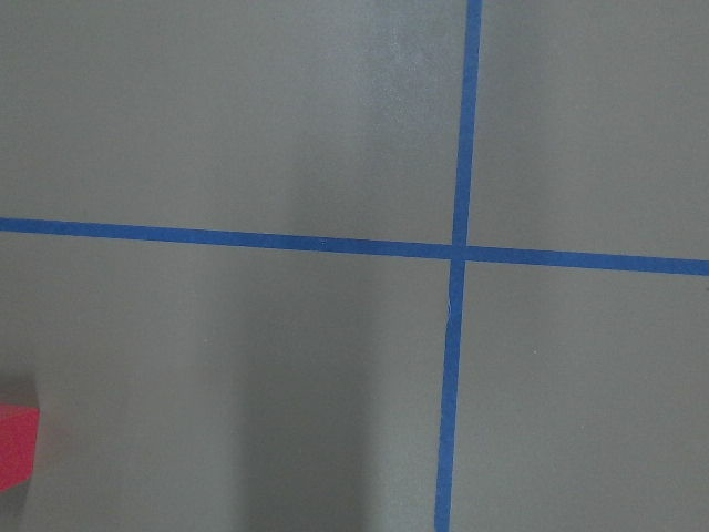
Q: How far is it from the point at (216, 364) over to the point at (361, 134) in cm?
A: 19.0
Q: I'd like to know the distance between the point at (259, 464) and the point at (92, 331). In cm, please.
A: 15.2
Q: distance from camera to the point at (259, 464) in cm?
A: 35.1
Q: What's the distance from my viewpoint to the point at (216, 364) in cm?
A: 35.7
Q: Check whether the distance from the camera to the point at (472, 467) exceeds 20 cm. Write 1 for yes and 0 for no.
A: 1
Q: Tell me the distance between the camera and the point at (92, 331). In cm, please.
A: 36.5
